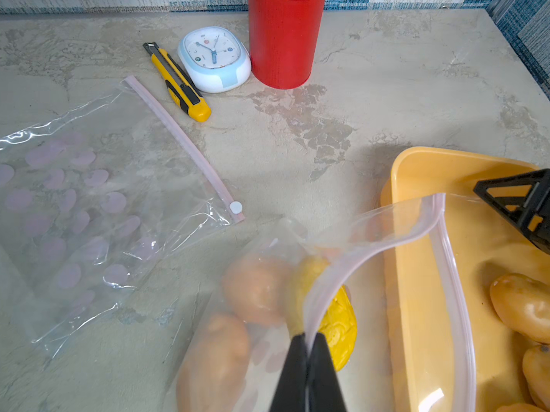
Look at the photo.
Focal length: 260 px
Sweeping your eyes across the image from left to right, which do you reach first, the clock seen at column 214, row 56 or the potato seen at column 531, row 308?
The clock.
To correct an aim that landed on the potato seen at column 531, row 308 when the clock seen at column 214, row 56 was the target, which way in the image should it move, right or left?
Left.
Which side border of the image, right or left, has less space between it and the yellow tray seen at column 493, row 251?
Right.
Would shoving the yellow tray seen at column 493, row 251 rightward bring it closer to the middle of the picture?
No.
